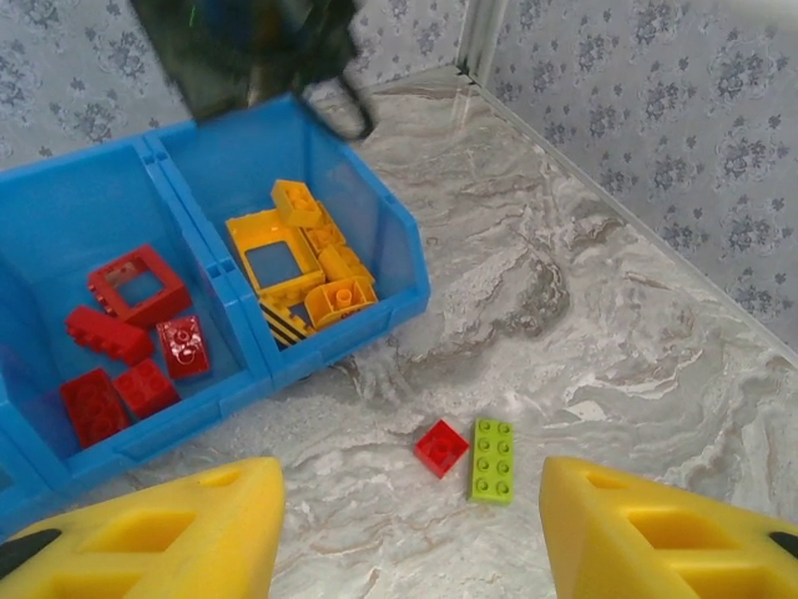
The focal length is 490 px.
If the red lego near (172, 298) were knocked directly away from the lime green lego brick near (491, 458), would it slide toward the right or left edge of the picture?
left

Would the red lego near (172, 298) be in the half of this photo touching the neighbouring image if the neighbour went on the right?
no

